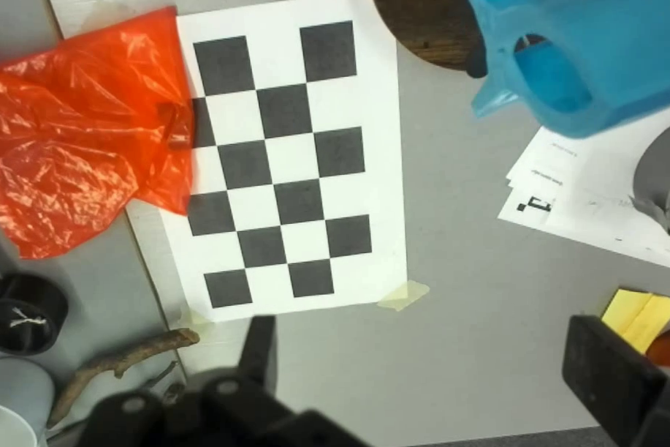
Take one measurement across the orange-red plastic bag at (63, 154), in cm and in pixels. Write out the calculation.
Physical size ≈ 14.9 cm
Endpoints: (38, 54), (85, 240)
Size in the image = sqrt((85 - 38)^2 + (240 - 54)^2) = 192 px
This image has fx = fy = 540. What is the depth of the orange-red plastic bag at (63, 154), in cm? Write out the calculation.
Depth = focal length * physical size / size in the image = 540 * 14.9 / 192 = 41.9 cm
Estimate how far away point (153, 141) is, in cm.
42.2
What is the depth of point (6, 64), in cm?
38.2
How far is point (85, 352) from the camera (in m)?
0.54
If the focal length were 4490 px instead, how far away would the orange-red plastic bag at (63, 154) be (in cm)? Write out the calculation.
Depth = focal length * physical size / size in the image = 4490 * 14.9 / 192 = 348.4 cm
